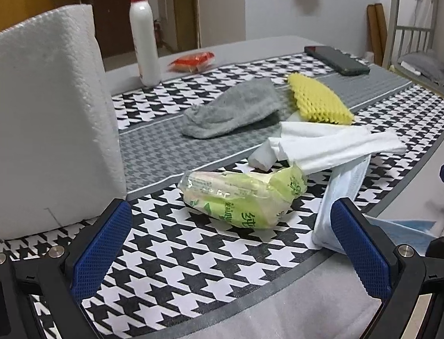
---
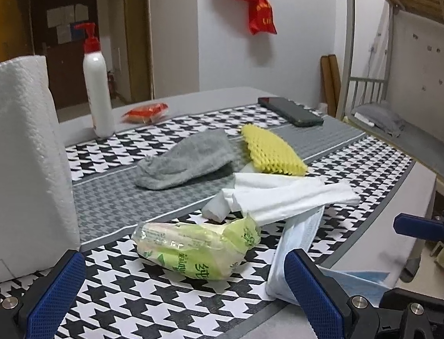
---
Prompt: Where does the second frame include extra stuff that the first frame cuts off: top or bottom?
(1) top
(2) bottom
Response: 1

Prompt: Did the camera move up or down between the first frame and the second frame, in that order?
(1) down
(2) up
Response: 2

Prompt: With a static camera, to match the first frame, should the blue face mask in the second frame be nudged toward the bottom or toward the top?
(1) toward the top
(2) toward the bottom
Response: 1

